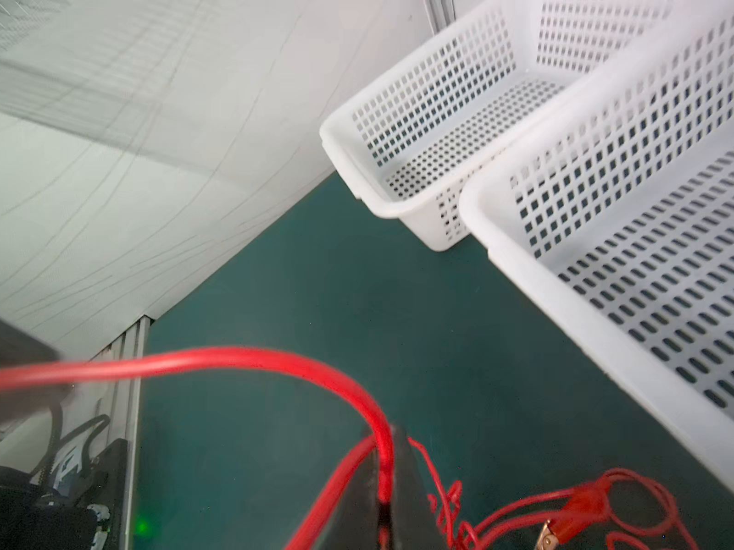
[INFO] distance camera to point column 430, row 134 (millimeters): 454
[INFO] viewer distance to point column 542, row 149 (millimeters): 219
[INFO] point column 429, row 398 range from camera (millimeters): 258
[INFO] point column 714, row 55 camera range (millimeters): 216
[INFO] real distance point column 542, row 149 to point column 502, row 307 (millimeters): 125
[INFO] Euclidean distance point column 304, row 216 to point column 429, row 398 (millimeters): 352
